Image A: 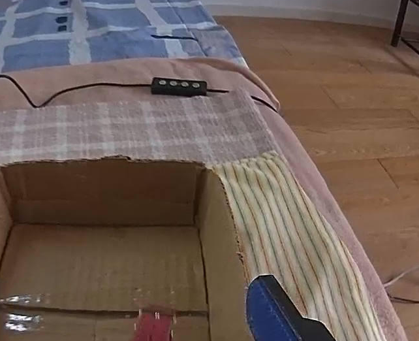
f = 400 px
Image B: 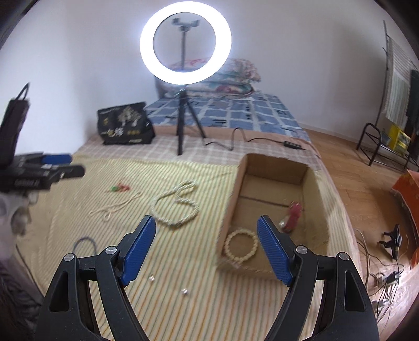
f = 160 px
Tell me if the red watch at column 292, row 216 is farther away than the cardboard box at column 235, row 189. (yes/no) No.
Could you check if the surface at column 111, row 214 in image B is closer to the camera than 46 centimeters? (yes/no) Yes.
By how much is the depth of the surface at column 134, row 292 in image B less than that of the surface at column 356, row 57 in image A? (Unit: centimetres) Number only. 131.3
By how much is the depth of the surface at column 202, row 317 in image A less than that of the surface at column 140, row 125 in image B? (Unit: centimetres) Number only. 25.1
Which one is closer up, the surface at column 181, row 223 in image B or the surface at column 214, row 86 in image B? surface at column 181, row 223 in image B
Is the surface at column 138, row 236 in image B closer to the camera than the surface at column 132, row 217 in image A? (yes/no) Yes.
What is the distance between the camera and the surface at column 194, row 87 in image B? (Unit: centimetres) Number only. 108.7
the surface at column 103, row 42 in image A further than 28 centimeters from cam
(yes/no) Yes.
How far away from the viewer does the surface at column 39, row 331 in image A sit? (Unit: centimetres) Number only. 23.5
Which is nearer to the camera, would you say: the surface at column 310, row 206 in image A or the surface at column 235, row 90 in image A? surface at column 310, row 206 in image A
